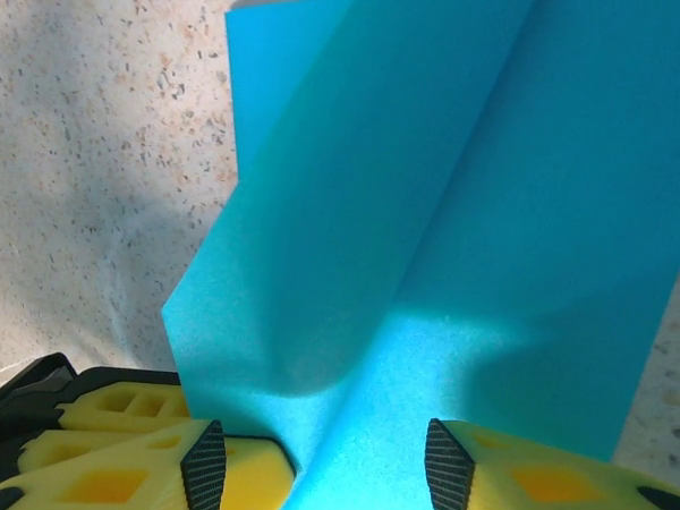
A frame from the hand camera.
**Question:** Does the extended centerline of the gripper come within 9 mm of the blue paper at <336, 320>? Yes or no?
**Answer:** no

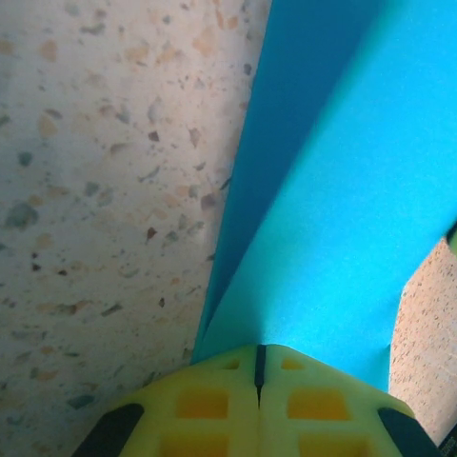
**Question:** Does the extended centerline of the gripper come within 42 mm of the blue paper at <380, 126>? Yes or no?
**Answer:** no

